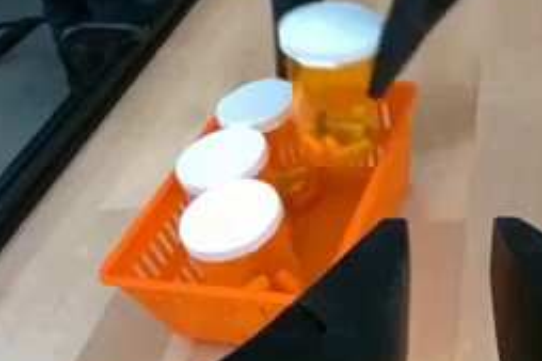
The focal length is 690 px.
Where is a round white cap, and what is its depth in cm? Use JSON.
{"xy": [225, 157], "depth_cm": 34.5}
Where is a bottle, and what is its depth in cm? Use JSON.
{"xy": [254, 105], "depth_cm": 37.7}
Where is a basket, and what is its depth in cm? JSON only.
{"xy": [220, 315], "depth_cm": 30.5}
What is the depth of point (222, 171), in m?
0.336
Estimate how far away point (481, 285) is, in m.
0.324
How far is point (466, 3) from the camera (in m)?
0.558
